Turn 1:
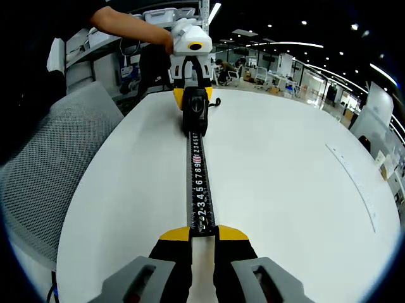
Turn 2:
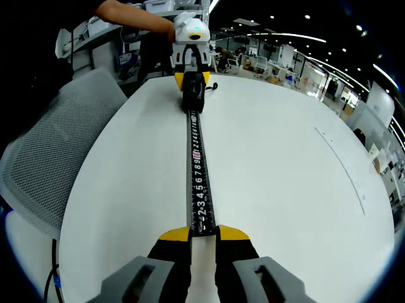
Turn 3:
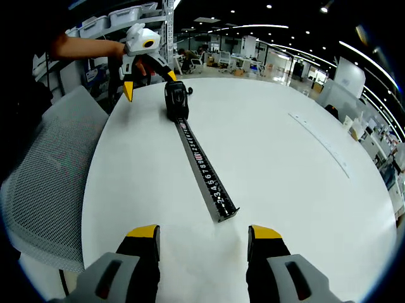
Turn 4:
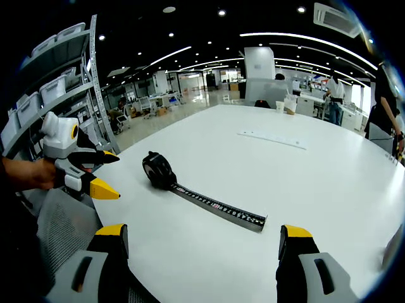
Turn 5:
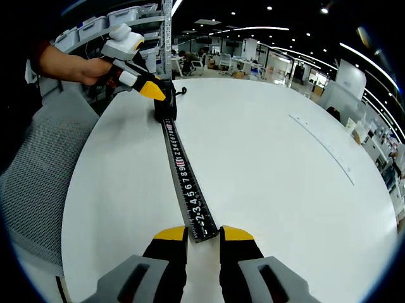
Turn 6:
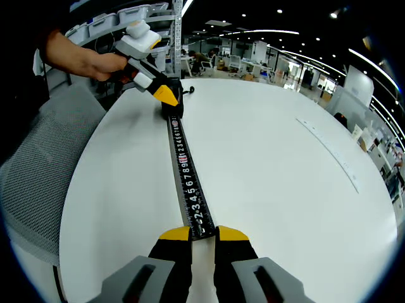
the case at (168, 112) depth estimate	25.7 cm
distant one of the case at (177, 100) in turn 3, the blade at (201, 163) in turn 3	the case
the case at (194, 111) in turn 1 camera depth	22.1 cm
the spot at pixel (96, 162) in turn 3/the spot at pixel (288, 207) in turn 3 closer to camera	the spot at pixel (288, 207) in turn 3
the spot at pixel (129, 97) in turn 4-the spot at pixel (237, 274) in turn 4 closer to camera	the spot at pixel (237, 274) in turn 4
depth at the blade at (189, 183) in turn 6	15.1 cm
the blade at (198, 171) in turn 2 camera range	16.4 cm
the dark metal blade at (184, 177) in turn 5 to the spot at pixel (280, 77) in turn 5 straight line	587.8 cm
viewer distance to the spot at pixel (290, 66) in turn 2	334.3 cm
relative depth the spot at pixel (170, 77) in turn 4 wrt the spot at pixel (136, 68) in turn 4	107.6 cm
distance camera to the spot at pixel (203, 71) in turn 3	348.3 cm
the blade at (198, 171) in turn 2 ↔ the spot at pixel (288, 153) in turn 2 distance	16.9 cm
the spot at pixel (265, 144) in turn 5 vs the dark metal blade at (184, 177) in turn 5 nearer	the dark metal blade at (184, 177) in turn 5
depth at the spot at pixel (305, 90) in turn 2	324.4 cm
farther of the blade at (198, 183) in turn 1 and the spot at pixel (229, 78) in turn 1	the spot at pixel (229, 78) in turn 1
